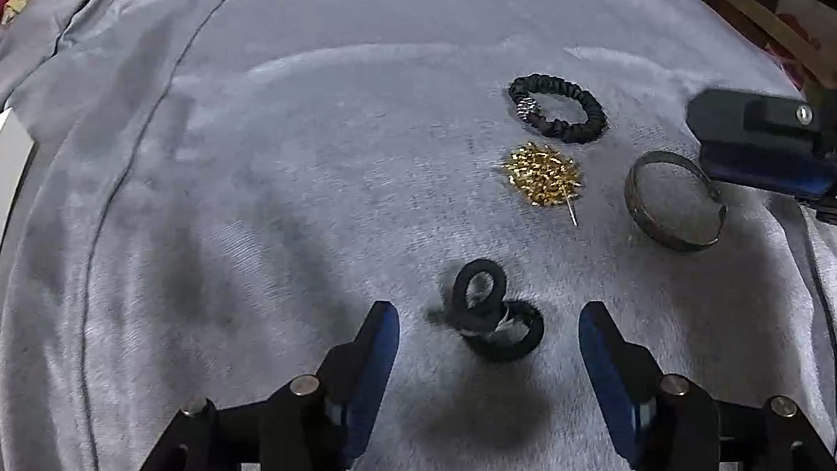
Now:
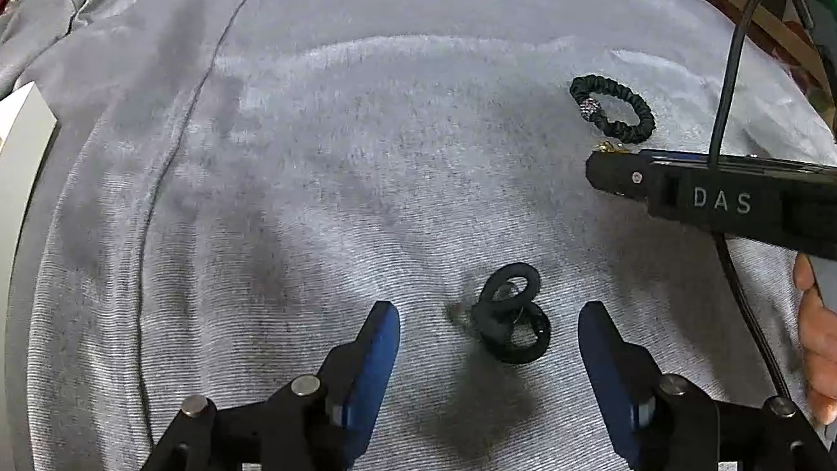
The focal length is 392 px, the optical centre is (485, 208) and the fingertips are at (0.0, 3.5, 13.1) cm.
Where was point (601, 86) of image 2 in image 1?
[545, 85]
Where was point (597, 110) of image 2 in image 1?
[535, 110]
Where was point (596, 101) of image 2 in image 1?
[533, 100]
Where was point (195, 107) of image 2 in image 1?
[148, 127]
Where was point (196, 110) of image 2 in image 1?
[148, 130]
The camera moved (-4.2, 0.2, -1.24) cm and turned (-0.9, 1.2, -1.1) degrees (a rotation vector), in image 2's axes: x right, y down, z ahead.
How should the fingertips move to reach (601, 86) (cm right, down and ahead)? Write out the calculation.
Same point in image 1: (545, 85)
Lens distortion: too large to triangulate
Depth ~ 24.7 cm
Right of the camera ~ 7.8 cm
Down from the camera ~ -8.2 cm
From the fingertips = (right, down, depth) - fingertips = (7.8, -8.2, 24.7) - (0.0, 3.5, 13.1) = (7.8, -11.7, 11.6) cm
Between the fingers? no
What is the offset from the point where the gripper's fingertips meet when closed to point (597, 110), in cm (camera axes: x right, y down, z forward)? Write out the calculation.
Same point in image 1: (535, 110)
Lens distortion: small
Corrected for the turn = (535, 110) rotated by (0.9, -1.2, 1.1) degrees = (529, 105)
Disparity in x = 529 - 597 = -68 px
Pixels from centre = 529 - 485 = 44 px
Depth = (focal length * move right - pixels from centre * move ahead) / disparity = (392 * (-4.2) - 44 * (-1.24)) / (-68) = (-1646.4 - (-54.56)) / (-68) = -1591.84 / (-68) = 23.4 cm
Right of the camera ~ 7.1 cm
Down from the camera ~ -6.2 cm
From the fingertips = (right, down, depth) - fingertips = (7.1, -6.2, 23.4) - (0.0, 3.5, 13.1) = (7.1, -9.7, 10.3) cm
Between the fingers? no
